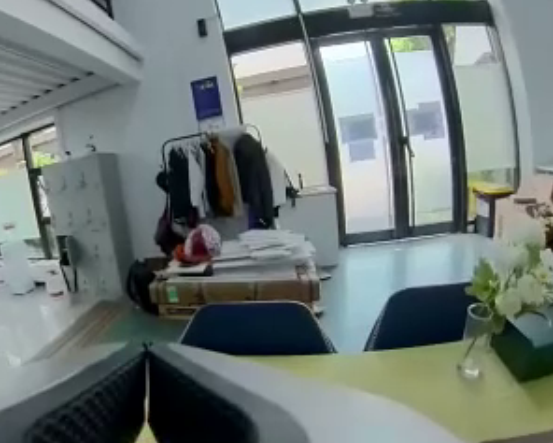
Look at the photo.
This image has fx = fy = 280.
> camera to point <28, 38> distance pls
1.19 m
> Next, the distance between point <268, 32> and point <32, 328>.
4.31 m
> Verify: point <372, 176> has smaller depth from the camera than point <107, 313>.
no
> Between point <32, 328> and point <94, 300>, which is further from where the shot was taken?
point <94, 300>
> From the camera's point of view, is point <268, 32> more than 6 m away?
no
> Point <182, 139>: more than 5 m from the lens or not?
no
